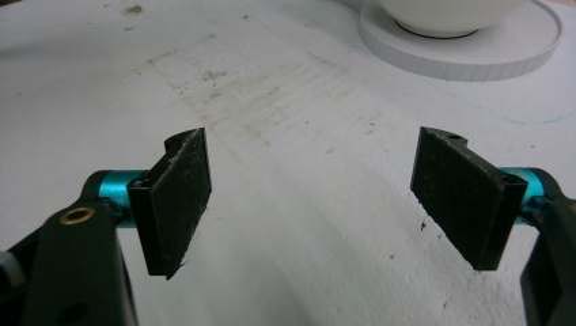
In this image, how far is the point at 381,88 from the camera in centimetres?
23.1

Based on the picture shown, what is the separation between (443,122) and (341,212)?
102mm

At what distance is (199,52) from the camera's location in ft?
0.960

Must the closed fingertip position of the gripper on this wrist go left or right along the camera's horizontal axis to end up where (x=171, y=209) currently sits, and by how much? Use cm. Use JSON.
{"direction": "left", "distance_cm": 4.1}

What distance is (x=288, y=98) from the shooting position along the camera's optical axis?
0.232 metres

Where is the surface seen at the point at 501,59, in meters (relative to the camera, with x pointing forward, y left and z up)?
(0.223, -0.163, 0.079)

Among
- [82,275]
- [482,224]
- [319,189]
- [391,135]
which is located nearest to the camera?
[82,275]

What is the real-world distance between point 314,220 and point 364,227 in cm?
2.7

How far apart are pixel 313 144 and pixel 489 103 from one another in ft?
0.433

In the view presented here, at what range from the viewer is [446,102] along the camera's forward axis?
21.5 centimetres

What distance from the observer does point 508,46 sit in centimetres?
23.3

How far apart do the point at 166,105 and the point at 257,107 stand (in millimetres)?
76

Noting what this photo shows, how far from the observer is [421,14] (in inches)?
8.87

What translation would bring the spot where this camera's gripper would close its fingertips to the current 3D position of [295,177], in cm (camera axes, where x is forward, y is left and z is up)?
(6.8, 0.4, -0.2)

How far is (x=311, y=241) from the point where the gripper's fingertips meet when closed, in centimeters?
5.3

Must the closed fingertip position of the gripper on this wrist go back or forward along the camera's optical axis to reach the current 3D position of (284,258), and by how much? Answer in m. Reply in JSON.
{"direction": "forward", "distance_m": 0.035}

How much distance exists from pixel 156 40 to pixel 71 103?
0.375 feet

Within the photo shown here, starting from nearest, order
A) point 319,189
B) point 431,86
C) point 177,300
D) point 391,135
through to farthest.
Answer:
point 177,300
point 319,189
point 391,135
point 431,86

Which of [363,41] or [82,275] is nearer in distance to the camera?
[82,275]

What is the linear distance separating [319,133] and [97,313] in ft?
0.565

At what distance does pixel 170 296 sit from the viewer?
0.140 metres

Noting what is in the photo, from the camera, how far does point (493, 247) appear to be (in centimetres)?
7.9

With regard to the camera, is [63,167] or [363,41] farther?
[363,41]

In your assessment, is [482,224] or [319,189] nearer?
[482,224]

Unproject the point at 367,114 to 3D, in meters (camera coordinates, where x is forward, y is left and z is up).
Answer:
(0.213, -0.058, 0.034)

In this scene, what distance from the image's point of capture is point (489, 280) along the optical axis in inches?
5.24

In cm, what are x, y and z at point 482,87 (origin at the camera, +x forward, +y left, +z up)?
(22.3, -14.8, 5.7)
